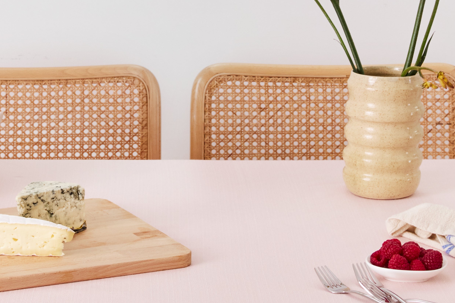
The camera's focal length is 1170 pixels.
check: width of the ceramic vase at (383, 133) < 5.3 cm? no
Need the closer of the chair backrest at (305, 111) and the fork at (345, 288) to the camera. fork
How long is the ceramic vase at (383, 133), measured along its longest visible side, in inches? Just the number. 6.0
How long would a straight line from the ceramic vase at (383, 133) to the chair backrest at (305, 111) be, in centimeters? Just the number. 55.6
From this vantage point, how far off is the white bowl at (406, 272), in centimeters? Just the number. 108.7
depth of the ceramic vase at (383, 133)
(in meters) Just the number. 1.335
